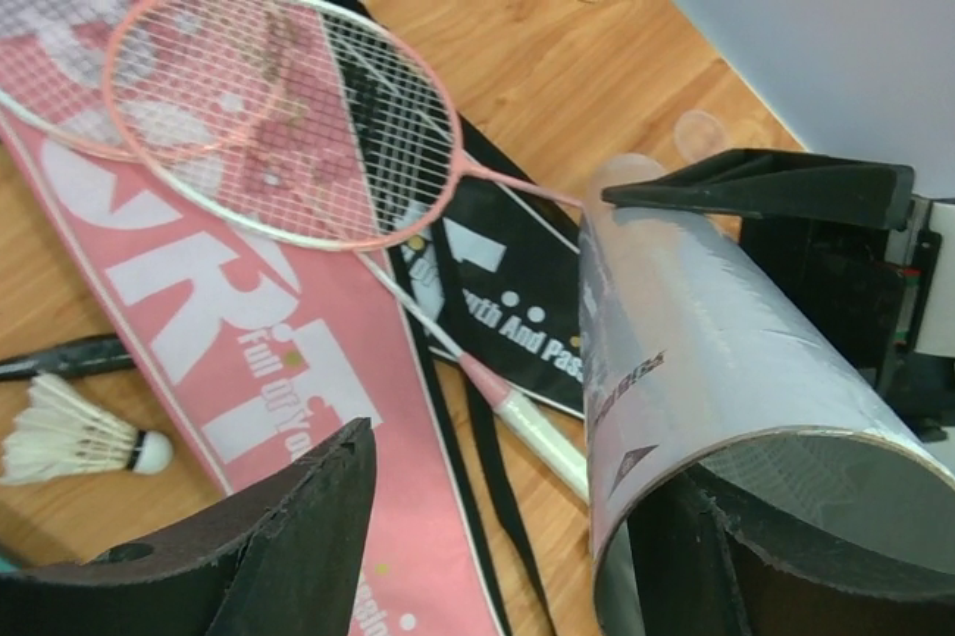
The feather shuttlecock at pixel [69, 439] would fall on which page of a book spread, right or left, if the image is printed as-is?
left
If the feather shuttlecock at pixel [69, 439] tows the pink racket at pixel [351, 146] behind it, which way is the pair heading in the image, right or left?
left
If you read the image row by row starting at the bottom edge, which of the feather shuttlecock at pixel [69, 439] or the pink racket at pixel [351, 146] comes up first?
the feather shuttlecock
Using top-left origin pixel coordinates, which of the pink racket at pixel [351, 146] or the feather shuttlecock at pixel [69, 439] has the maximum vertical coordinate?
the feather shuttlecock
